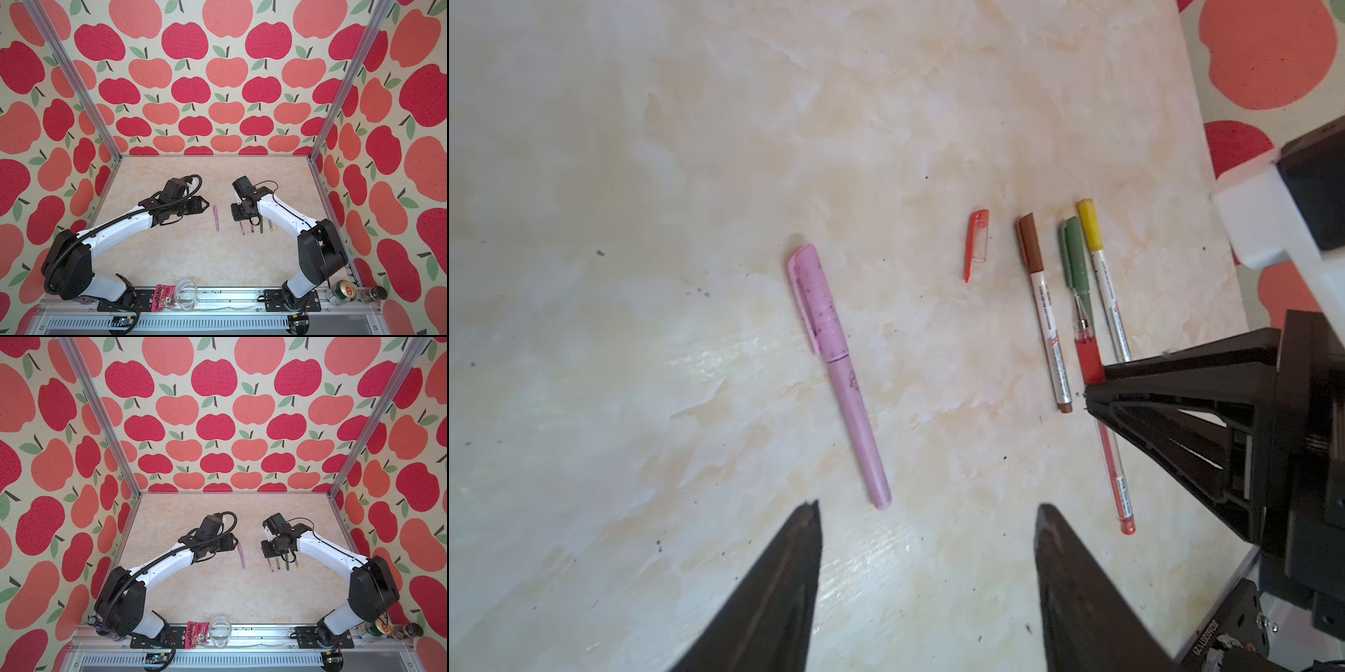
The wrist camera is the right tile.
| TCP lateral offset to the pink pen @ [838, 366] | 4.4 centimetres left |
